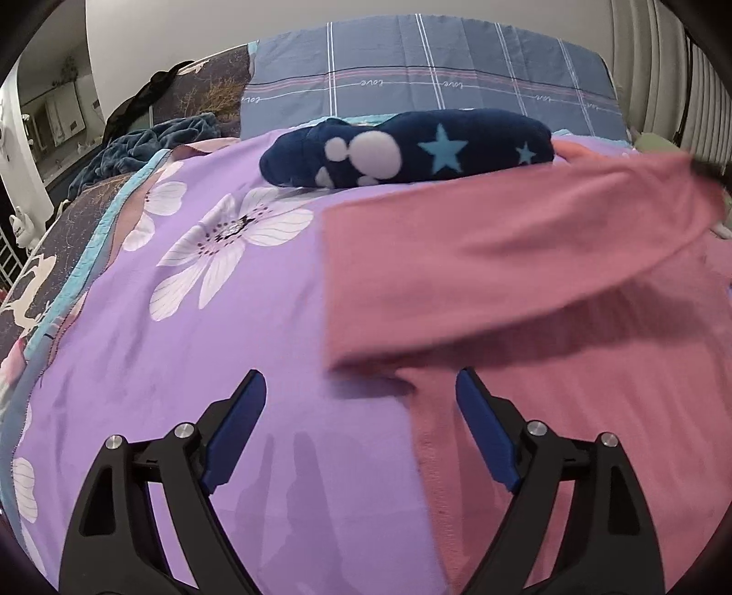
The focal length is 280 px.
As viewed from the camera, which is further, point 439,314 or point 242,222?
point 242,222

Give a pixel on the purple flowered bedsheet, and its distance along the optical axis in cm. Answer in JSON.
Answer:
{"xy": [206, 366], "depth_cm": 17.1}

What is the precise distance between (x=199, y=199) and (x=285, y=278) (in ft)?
1.056

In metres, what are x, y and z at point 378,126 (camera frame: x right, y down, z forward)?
(0.017, -0.201, 0.288)

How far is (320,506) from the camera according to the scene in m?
0.101

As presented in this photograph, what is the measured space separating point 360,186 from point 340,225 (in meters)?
0.147

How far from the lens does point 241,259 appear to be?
24.3 cm

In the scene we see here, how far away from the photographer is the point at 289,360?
0.159m

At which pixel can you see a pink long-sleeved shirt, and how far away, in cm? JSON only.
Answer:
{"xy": [572, 431], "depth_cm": 10.0}

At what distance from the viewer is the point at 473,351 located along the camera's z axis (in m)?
0.139

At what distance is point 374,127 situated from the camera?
29.1 cm

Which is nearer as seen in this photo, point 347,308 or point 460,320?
point 460,320

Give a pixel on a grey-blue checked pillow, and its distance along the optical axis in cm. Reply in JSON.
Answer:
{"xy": [435, 78], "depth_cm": 64.9}

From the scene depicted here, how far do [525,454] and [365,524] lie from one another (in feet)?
0.255

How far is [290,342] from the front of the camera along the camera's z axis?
16.7 cm

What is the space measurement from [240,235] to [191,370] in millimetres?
165

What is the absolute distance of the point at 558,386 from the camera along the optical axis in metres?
0.118

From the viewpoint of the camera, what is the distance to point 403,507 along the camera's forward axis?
0.097 m

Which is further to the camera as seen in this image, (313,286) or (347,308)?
(313,286)

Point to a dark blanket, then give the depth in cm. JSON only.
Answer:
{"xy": [151, 142], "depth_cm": 59.8}

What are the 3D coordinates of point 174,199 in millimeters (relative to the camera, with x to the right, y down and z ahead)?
(-331, -171, 392)
